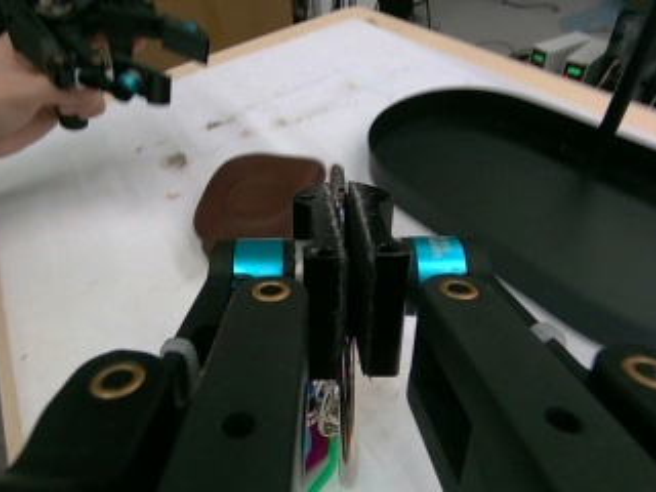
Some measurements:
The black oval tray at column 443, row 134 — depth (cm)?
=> 40.9
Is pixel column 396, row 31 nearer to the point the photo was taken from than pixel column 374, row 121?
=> no
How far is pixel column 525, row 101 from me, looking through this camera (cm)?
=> 38.3
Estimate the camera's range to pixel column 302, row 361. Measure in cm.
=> 6.1
